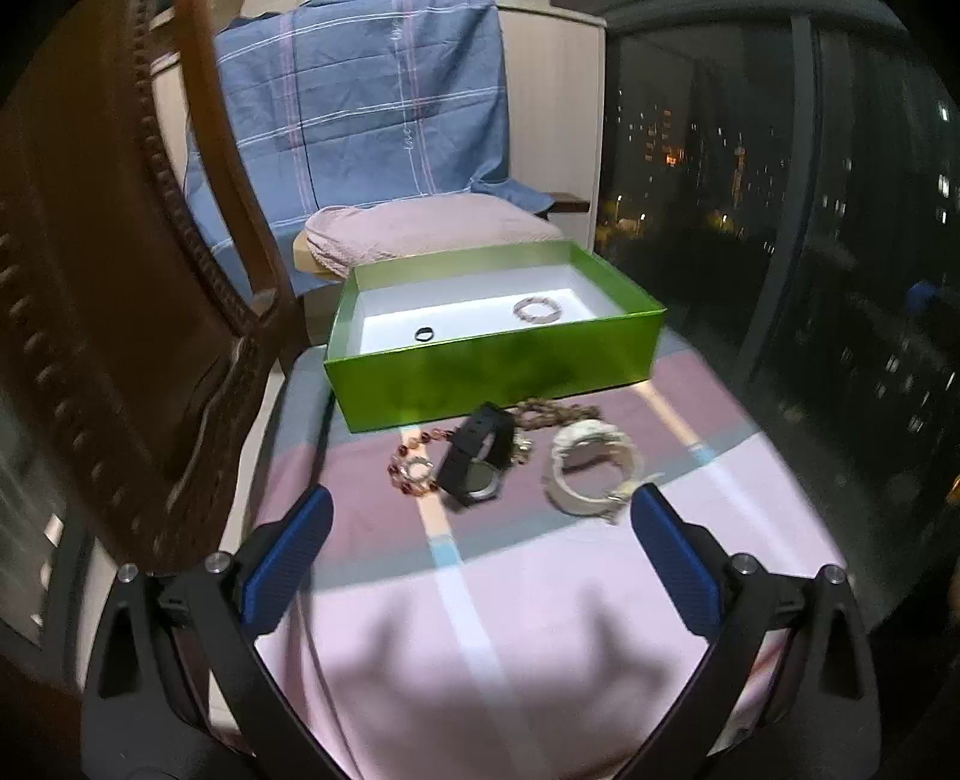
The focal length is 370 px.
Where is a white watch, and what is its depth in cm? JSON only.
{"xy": [585, 440], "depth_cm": 23.1}
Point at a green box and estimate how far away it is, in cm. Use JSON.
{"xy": [435, 380], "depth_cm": 27.1}
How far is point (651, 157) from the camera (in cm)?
88.1
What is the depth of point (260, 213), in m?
0.273
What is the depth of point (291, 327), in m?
0.317
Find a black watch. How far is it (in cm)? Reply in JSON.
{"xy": [481, 483], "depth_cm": 23.8}
